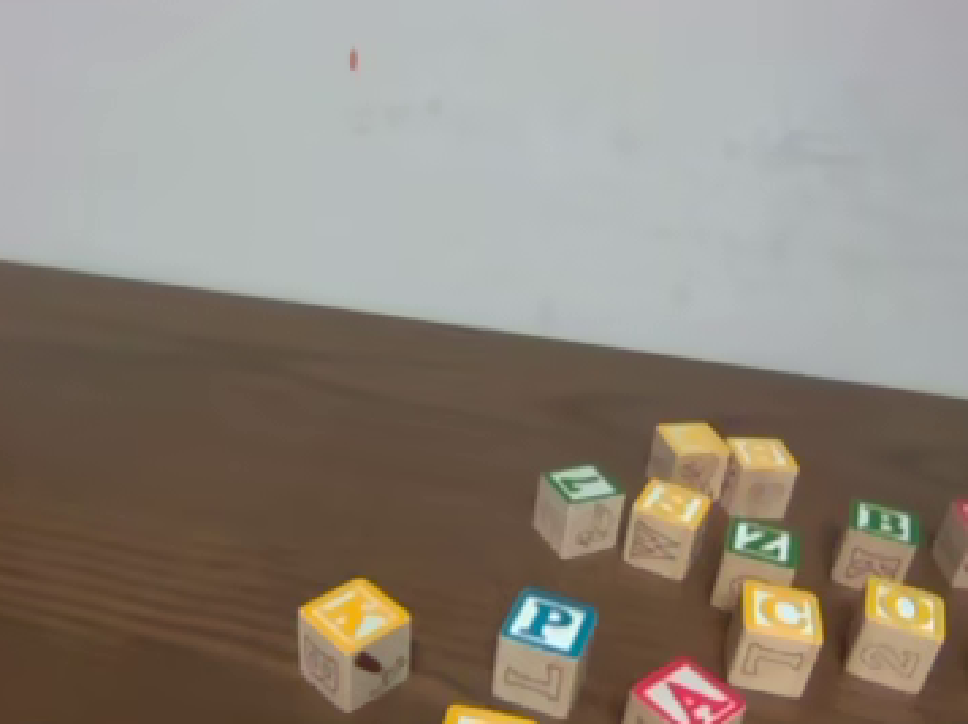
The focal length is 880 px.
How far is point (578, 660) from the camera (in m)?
0.309
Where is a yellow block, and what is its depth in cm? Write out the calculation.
Location: (351, 644)
Edges: (302, 671), (410, 613)
Apparent span = √((410 - 302)² + (671 - 613)²) = 123 px
Real span ≈ 4.6 cm
Distance from the camera = focal length × real span / apparent span = 880 × 4.6 / 123 = 32.9 cm
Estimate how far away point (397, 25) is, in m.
0.544
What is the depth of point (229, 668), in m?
0.331
